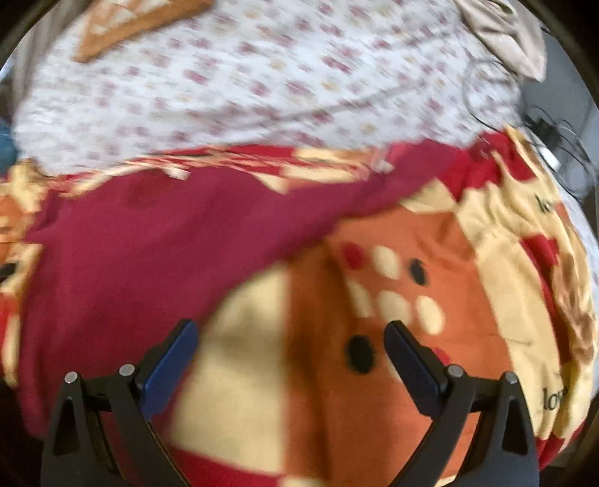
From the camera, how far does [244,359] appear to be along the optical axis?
6.42 inches

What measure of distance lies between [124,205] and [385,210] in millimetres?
371

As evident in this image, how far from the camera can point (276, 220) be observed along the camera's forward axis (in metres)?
0.233

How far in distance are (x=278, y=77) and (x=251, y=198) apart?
0.813ft

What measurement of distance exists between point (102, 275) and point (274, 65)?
42.0 centimetres

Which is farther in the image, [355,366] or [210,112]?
[210,112]

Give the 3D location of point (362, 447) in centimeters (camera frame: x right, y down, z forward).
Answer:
(5.3, 13.8, 11.7)

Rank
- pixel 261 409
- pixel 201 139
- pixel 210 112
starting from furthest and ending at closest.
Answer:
pixel 201 139 > pixel 210 112 > pixel 261 409

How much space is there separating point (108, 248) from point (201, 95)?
1.001 feet

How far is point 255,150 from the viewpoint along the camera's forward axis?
364mm

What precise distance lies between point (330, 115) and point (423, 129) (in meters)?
0.181

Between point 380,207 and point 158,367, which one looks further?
point 380,207

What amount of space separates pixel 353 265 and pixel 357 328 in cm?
6.6

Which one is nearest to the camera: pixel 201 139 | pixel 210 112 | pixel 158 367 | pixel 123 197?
pixel 158 367

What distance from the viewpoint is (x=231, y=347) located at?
6.66 inches

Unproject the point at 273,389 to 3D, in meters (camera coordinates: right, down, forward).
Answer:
(-0.012, 0.098, 0.149)

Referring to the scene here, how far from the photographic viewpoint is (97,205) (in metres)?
0.279

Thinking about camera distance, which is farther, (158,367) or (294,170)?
(294,170)

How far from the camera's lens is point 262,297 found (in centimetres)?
19.5

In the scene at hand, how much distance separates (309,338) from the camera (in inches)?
6.69

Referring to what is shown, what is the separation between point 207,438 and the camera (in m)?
0.129

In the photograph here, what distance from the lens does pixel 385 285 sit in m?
0.201

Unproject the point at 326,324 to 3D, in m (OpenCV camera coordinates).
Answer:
(0.029, 0.054, 0.175)
